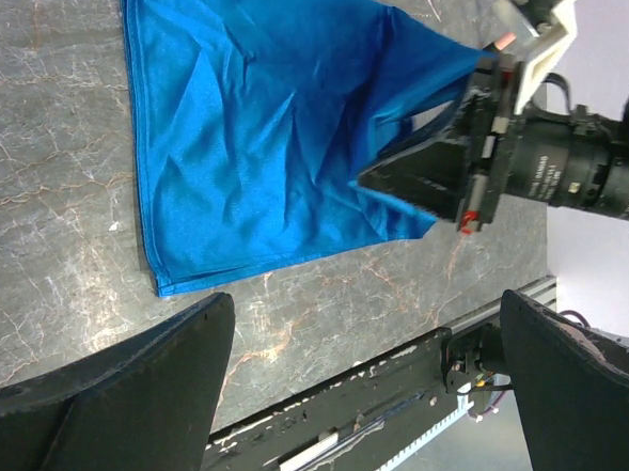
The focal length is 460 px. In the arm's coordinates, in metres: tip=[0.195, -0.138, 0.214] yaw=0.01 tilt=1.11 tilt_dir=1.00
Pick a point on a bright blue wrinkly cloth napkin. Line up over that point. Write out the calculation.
Bright blue wrinkly cloth napkin: pixel (285, 68)
Spot straight below the gripper: (120, 261)
Gap right in the picture ≈ 0.128 m
Gap up in the picture ≈ 0.149 m
Picture right, in the arm's axes = (cos(yaw), sin(yaw)) = (cos(0.01), sin(0.01)) = (1.000, 0.010)
Picture up, in the arm's axes = (-sin(yaw), cos(yaw)) = (-0.010, 1.000)
Move = gap right × picture right + gap up × picture up = 0.128 × (1.000, 0.010) + 0.149 × (-0.010, 1.000) = (0.127, 0.150) m
New position = tip + move = (0.195, -0.138) + (0.127, 0.150) = (0.322, 0.012) m
Distance to move = √(0.127² + 0.150²) = 0.197 m
Lined up already (within 0.02 m)? 0.197 ≥ 0.02, so no
